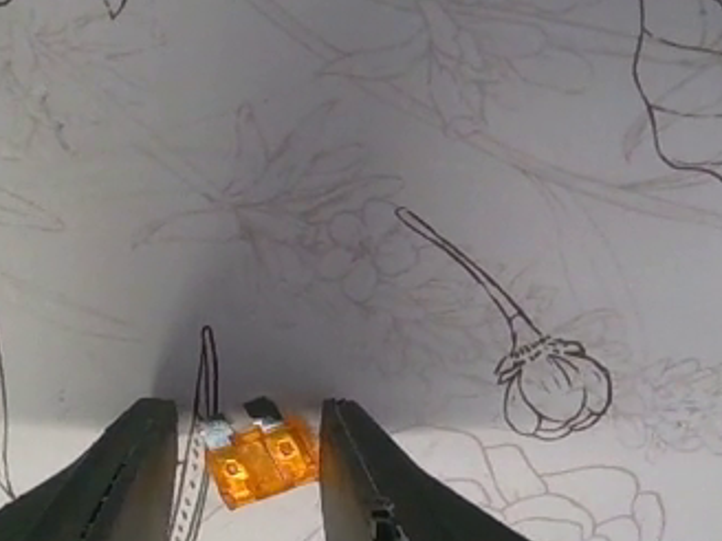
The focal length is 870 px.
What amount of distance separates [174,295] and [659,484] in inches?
3.84

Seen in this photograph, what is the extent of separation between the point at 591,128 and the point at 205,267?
0.062 metres

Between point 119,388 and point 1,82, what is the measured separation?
0.054 meters

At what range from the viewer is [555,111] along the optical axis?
132mm

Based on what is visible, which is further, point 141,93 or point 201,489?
point 201,489

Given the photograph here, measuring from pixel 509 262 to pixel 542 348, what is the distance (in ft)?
0.059

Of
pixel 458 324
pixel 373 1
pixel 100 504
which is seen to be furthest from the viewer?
pixel 458 324

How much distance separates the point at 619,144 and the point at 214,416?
0.079 meters

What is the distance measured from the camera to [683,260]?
146 mm

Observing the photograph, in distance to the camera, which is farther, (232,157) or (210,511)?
(210,511)

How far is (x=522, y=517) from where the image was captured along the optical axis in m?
0.168

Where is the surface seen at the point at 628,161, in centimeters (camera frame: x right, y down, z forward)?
(4.0, -1.6, 13.7)

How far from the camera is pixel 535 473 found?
0.535ft

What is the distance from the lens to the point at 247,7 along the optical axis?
120mm

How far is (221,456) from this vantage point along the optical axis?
0.153 m

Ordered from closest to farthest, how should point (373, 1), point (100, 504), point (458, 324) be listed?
point (100, 504)
point (373, 1)
point (458, 324)

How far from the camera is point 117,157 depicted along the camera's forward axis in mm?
127

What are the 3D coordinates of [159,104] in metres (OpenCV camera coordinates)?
(-0.029, -0.024, 0.124)

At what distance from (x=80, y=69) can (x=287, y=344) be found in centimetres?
5.5

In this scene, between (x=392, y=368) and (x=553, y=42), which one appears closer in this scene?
(x=553, y=42)

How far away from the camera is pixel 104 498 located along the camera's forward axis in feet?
0.302

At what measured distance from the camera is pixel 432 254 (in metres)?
0.140

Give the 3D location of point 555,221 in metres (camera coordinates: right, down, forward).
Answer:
(0.030, -0.008, 0.140)
